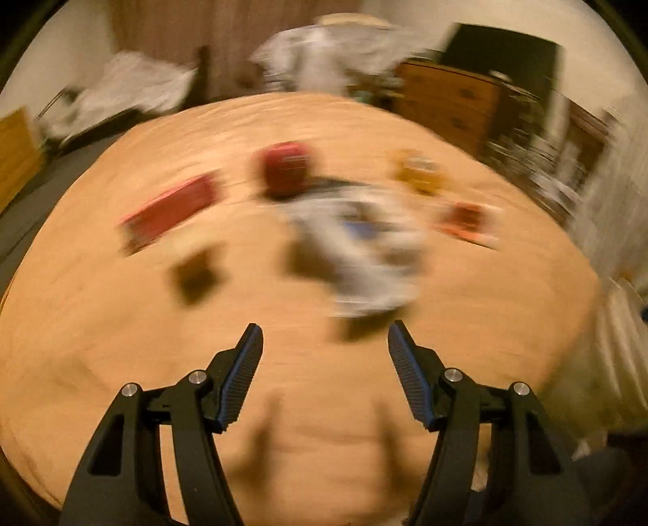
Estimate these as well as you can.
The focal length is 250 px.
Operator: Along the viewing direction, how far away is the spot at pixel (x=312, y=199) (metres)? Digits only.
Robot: 0.223
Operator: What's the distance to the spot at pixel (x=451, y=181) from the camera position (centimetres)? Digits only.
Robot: 37.1
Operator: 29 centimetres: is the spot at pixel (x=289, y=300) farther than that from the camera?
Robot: no
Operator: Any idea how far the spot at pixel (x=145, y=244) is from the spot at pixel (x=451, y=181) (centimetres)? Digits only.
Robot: 45.9
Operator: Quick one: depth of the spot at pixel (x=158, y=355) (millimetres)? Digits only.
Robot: 148
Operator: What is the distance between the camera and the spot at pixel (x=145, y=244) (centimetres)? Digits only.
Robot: 22.2
